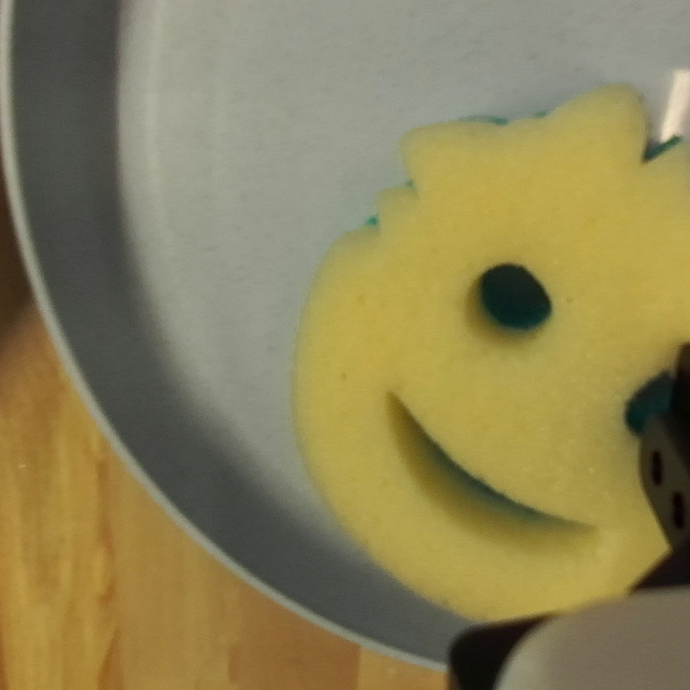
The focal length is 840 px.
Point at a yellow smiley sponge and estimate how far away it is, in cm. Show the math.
Position in the image: (508, 305)
Endpoints: (386, 568), (667, 143)
Size in pixels = sqrt((667 - 386)^2 + (568 - 143)^2) = 509 px
Real size ≈ 9.7 cm
Distance from the camera = focal length * real size / size in pixels = 840 * 9.7 / 509 = 16.0 cm
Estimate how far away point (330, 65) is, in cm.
17.3
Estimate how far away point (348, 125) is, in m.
0.178
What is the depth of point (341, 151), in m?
0.180
